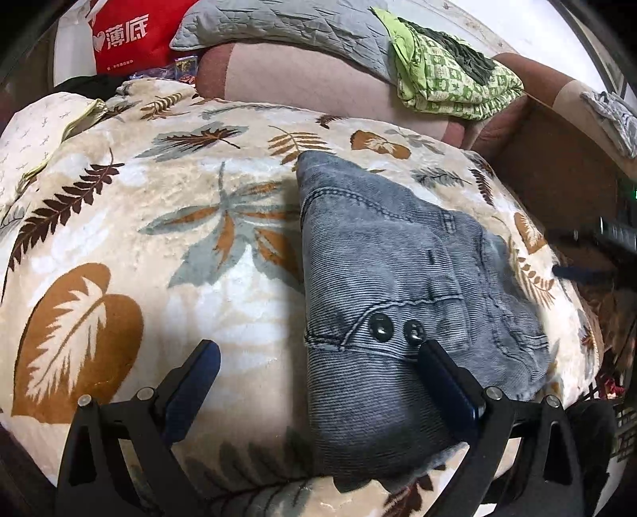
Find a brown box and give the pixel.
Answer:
(557, 167)

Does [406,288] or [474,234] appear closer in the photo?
[406,288]

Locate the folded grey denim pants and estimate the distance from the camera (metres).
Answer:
[397,286], 0.124 metres

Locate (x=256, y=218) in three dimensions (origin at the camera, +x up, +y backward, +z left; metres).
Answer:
(0.046, -0.201, 0.052)

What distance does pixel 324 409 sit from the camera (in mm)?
93

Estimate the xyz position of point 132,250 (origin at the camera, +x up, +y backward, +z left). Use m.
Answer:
(0.018, -0.148, 0.142)

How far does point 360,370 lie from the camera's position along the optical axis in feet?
0.323

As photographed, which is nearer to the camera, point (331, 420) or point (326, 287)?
point (331, 420)

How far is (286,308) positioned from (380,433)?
0.097 meters

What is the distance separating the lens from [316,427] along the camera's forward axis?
92 millimetres

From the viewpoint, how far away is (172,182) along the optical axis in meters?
0.206

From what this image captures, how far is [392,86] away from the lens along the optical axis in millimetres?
476

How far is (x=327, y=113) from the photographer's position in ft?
1.716

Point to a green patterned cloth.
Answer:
[450, 75]

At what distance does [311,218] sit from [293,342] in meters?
0.076

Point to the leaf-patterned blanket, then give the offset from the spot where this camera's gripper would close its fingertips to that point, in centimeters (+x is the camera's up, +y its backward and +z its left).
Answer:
(159, 223), offset (7.7, -4.1, 13.2)

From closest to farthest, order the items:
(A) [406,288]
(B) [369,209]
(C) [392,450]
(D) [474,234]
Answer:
(C) [392,450] → (A) [406,288] → (B) [369,209] → (D) [474,234]

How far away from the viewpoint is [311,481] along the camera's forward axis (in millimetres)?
95

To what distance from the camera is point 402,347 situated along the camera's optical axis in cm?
10.7

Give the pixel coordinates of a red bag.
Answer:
[131, 35]

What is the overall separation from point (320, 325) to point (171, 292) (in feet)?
0.330

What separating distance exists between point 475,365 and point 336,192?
0.141 m
